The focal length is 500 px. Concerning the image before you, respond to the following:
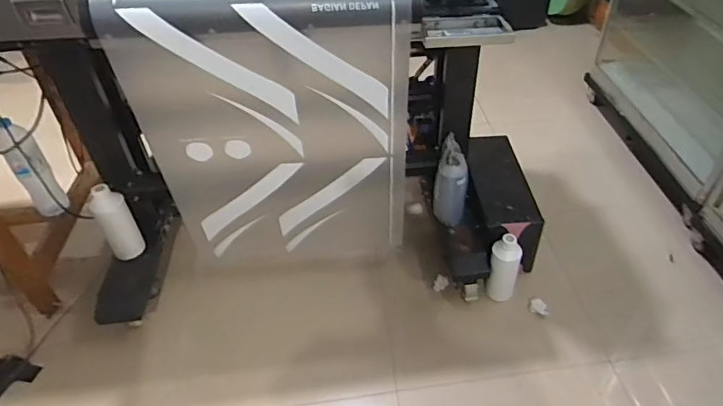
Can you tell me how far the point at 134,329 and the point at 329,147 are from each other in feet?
2.679

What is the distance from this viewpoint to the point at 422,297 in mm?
1579

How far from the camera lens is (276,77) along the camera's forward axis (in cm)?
107.5

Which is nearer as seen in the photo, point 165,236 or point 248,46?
point 248,46

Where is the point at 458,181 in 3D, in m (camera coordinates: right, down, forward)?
(0.290, -0.065, 1.449)

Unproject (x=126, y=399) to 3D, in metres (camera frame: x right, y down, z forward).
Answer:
(-0.603, 0.509, 1.375)

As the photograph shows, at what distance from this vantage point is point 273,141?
3.956ft

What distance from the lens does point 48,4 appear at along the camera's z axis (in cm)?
99.7

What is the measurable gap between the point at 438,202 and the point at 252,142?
62.9 centimetres

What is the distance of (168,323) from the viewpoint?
1.542m

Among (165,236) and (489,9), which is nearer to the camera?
(489,9)

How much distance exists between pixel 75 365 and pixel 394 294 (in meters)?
0.907

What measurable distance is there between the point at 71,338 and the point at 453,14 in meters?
1.384

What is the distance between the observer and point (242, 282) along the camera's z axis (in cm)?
164.6

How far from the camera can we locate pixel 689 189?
5.647 feet

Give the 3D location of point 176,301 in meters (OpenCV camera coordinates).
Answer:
(-0.561, 0.299, 1.602)

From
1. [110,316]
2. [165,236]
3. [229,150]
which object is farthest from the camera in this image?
[165,236]

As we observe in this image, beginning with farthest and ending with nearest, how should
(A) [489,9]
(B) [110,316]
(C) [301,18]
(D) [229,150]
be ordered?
(B) [110,316] > (D) [229,150] > (A) [489,9] > (C) [301,18]

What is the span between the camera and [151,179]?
5.065 ft

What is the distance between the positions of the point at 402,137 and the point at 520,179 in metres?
0.552

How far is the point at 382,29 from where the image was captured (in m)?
1.005

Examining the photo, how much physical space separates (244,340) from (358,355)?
339 mm

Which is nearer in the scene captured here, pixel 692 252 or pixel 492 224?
pixel 492 224
